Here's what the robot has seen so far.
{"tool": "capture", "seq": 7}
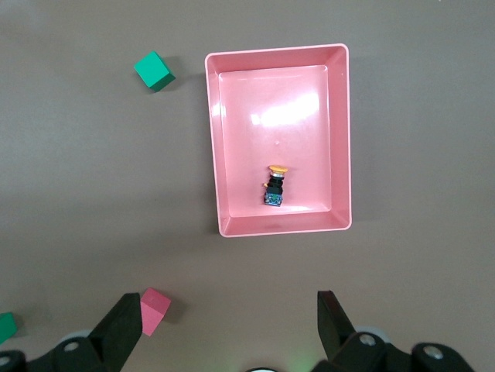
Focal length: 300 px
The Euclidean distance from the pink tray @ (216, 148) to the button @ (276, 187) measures 14.3 centimeters.
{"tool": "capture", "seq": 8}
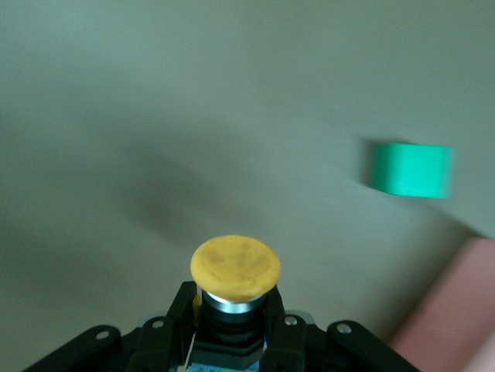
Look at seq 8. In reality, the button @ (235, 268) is 4.0 centimeters wide.
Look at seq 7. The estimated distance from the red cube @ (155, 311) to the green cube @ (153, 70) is 48.5 centimeters.
